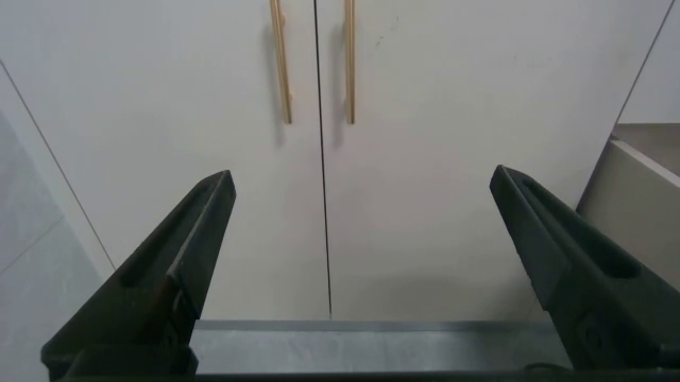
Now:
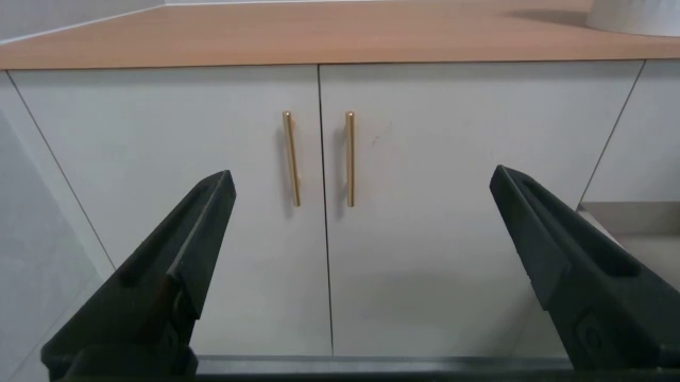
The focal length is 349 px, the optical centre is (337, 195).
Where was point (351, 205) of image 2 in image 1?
[351, 123]
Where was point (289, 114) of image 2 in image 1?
[278, 4]
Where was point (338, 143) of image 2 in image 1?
[336, 46]
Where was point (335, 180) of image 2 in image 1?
[332, 96]
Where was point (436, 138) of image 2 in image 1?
[448, 40]
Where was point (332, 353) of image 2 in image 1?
[329, 318]
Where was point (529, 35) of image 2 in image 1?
out of view
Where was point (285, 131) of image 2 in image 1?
[274, 28]
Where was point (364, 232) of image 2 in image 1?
[366, 165]
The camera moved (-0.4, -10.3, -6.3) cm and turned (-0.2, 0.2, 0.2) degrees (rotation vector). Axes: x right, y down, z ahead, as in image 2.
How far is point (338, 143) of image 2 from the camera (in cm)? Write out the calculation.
Same point in image 1: (336, 46)
Lens distortion: small
Corrected for the turn = (336, 46) rotated by (0.2, -0.2, -0.2) degrees = (334, 45)
Disparity in y = 45 - 143 = -98 px
Pixels from centre = 45 - 195 = -150 px
Depth = (focal length · move down - pixels from centre · move ahead) / disparity = (349 · (-10.3) - (-150) · (-6.3)) / (-98) = (-3594.7 - 945) / (-98) = -4539.7 / (-98) = 46.3 cm
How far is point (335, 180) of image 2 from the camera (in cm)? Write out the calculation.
Same point in image 1: (332, 96)
Lens distortion: small
Corrected for the turn = (332, 96) rotated by (0.2, -0.2, -0.2) degrees = (330, 95)
Disparity in y = 95 - 180 = -85 px
Pixels from centre = 95 - 195 = -100 px
Depth = (focal length · move down - pixels from centre · move ahead) / disparity = (349 · (-10.3) - (-100) · (-6.3)) / (-85) = (-3594.7 - 630) / (-85) = -4224.7 / (-85) = 49.7 cm
